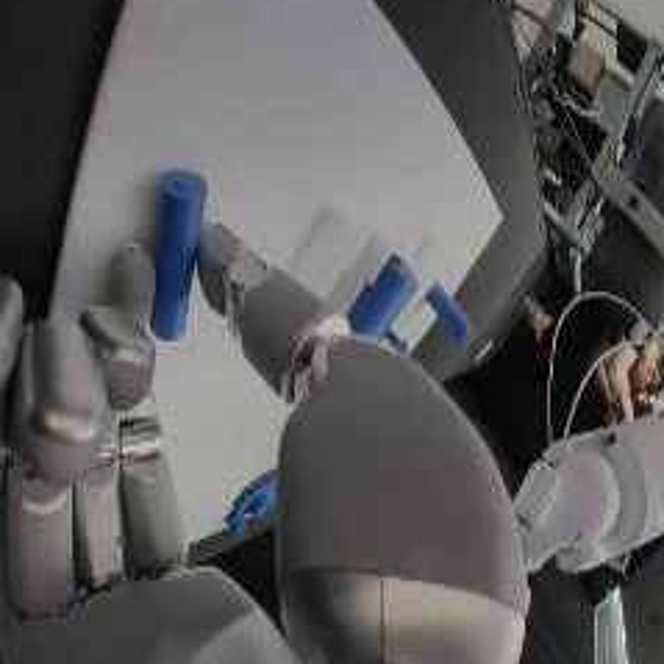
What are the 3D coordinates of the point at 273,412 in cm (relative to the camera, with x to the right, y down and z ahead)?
(-4.2, 4.7, 27.0)

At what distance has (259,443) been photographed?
29.0 centimetres

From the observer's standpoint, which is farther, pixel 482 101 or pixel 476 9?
pixel 482 101

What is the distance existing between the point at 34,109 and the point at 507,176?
1.169ft

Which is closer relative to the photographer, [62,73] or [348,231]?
[62,73]

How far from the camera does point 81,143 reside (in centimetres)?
8.3

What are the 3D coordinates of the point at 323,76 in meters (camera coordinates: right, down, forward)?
(0.001, -0.074, 0.128)

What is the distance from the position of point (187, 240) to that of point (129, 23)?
5.5 centimetres

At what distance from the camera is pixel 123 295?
0.11 m

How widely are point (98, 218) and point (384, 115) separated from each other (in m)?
0.13

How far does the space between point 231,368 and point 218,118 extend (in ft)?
0.38

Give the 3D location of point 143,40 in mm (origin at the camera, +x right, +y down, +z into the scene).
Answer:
(-43, -62, 77)

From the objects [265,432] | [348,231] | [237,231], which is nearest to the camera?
[237,231]

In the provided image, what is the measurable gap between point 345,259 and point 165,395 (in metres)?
0.11

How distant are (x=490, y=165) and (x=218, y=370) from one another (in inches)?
9.50

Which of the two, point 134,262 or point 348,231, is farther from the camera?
point 348,231

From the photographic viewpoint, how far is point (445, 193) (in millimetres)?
250

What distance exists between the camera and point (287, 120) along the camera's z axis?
12.8cm

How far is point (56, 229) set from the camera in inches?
3.51

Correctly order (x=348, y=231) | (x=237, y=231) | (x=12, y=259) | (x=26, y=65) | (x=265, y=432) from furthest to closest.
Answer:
1. (x=265, y=432)
2. (x=348, y=231)
3. (x=237, y=231)
4. (x=12, y=259)
5. (x=26, y=65)

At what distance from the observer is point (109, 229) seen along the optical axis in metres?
0.10

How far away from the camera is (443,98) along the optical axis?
190 millimetres

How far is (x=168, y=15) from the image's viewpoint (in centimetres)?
7.8
